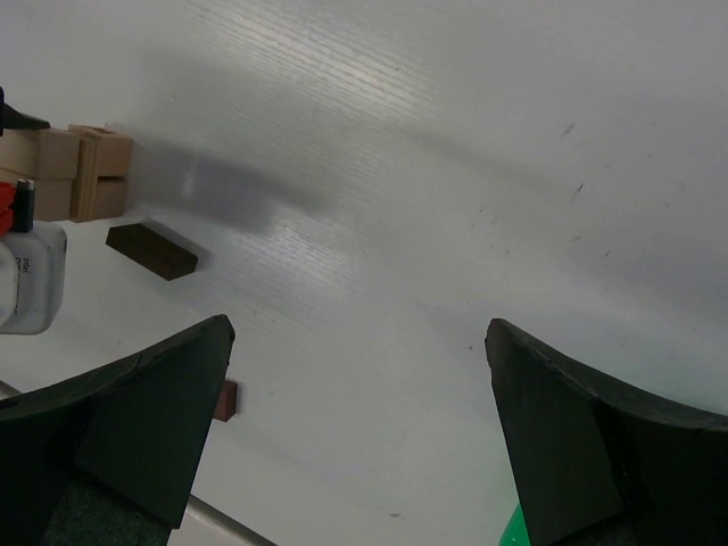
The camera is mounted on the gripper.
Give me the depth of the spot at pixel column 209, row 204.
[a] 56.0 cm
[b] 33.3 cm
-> [b]
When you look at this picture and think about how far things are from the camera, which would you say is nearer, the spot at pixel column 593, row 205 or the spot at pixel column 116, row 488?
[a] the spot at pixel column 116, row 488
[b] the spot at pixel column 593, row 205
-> [a]
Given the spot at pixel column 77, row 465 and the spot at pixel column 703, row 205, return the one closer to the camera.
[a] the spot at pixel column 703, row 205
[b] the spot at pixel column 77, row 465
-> [b]
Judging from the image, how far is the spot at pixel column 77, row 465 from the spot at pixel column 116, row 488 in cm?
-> 1.4 cm
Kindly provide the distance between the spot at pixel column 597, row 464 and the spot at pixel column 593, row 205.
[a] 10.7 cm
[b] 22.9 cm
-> [b]
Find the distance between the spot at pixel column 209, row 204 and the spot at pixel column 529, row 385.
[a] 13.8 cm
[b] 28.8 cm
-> [b]
